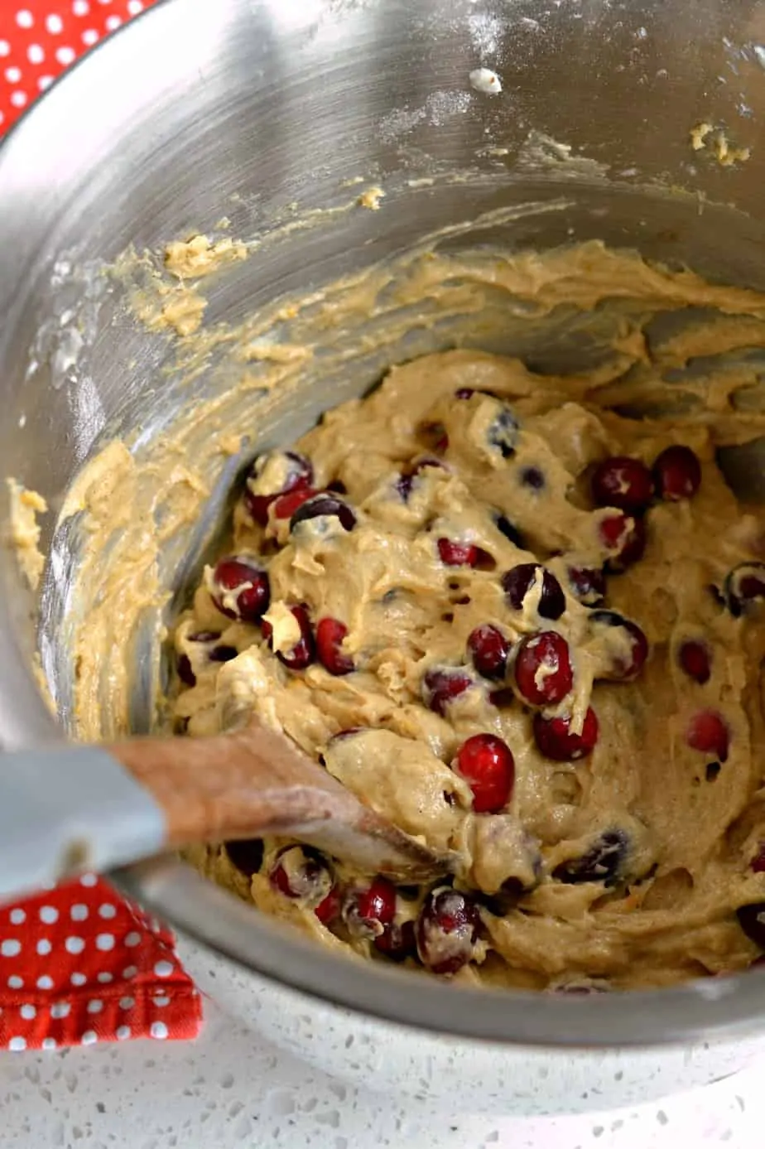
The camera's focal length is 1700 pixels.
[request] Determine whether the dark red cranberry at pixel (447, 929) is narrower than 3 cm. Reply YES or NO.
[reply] YES
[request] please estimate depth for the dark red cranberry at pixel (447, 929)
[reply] 35.9 cm
